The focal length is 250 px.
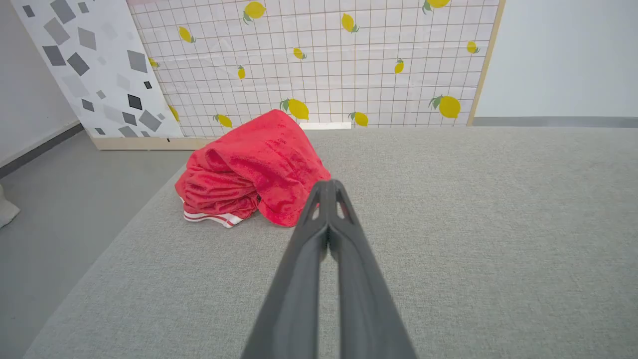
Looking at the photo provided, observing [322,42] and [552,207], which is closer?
[552,207]

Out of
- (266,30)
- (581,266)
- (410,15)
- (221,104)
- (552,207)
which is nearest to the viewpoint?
(581,266)

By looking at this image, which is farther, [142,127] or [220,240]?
[142,127]

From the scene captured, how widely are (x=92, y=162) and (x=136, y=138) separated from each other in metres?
0.279

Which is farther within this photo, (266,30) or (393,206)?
(266,30)

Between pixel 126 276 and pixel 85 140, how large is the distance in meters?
1.689

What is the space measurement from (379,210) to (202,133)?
3.412 ft

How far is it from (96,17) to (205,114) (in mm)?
501

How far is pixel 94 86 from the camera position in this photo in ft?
3.330

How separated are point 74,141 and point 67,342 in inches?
69.75

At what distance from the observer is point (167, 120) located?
108.2cm

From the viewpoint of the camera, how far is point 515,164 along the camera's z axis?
338mm

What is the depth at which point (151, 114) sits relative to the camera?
107.3 centimetres

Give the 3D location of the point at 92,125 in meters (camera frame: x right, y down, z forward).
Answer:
(-1.116, -0.217, 1.150)

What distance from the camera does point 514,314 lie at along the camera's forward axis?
0.192 m

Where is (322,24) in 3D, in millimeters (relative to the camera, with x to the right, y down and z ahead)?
(12, -481, 797)

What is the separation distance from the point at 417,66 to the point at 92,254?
1.230 metres

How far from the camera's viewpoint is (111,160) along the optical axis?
1.186 metres

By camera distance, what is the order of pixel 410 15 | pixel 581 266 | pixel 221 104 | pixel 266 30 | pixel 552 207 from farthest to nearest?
pixel 221 104 → pixel 266 30 → pixel 410 15 → pixel 552 207 → pixel 581 266

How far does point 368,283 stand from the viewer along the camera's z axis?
0.063 m

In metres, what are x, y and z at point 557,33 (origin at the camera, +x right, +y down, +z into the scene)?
(0.900, -0.517, 0.866)

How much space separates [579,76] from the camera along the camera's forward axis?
0.942 m

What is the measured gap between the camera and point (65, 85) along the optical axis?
1020mm
